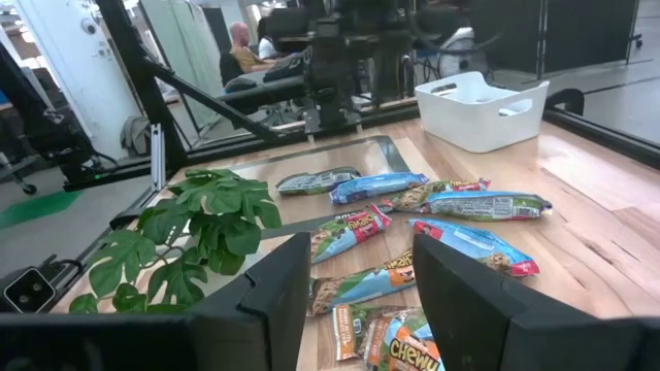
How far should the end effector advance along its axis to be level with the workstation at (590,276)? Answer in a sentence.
Along the gripper's pointing direction, the workstation at (590,276) lies ahead of the fingertips by 13.6 centimetres.
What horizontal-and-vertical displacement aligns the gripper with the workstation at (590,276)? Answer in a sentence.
In its own frame, the gripper should go toward the workstation at (590,276) by 20.4 centimetres to the right and 11.0 centimetres down.
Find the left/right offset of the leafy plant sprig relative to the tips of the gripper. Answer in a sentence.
The sideways correction needed to align the end effector with the leafy plant sprig is 9.4 centimetres to the left.
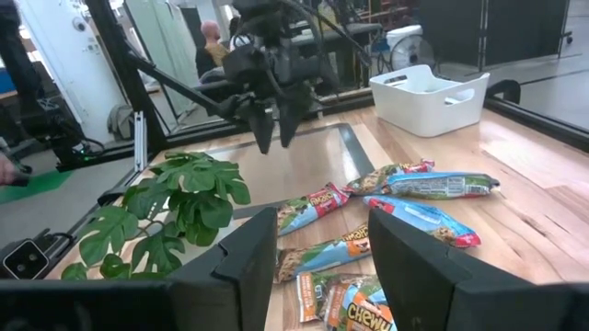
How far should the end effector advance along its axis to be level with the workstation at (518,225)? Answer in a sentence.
Along the gripper's pointing direction, the workstation at (518,225) lies ahead of the fingertips by 16.4 centimetres.
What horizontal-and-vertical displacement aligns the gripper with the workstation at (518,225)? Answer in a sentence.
In its own frame, the gripper should go toward the workstation at (518,225) by 21.4 centimetres to the right and 10.4 centimetres down.
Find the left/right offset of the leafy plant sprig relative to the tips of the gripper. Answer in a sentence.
The sideways correction needed to align the end effector with the leafy plant sprig is 9.4 centimetres to the left.
